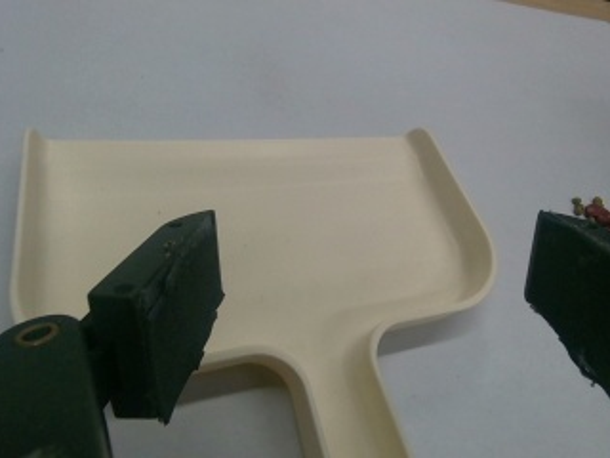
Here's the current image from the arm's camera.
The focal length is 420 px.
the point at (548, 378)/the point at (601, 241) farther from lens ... The point at (548, 378)
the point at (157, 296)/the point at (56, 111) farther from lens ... The point at (56, 111)
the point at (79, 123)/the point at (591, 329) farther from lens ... The point at (79, 123)
